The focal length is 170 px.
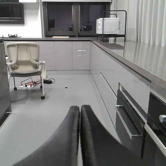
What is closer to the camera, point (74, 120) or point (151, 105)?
point (74, 120)

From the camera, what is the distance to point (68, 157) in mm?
62

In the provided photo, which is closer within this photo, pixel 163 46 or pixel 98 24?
pixel 163 46

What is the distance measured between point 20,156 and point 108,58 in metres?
1.243

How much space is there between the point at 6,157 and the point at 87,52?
2.843m

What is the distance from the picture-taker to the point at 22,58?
238.1 cm

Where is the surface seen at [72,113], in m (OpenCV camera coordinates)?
(-0.006, 0.019, 0.103)

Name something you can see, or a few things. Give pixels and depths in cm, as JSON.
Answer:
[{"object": "silver knob", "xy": [163, 117], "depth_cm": 72.4}, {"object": "grey floor", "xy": [59, 100], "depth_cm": 251.4}, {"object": "drawer handle", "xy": [123, 122], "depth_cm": 125.4}]

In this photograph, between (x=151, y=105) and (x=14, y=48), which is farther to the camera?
(x=14, y=48)

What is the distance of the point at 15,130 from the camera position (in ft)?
5.842

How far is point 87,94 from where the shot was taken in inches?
107.98

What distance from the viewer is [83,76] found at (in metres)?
3.725

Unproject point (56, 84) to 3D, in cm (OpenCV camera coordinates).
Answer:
(-49.6, 3.5, 323.5)

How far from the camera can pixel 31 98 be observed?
8.491ft

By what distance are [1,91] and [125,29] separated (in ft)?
7.233

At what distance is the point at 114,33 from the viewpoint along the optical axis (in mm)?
2723

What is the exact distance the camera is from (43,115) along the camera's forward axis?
2.065 m

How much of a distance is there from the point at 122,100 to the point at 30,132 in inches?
38.51
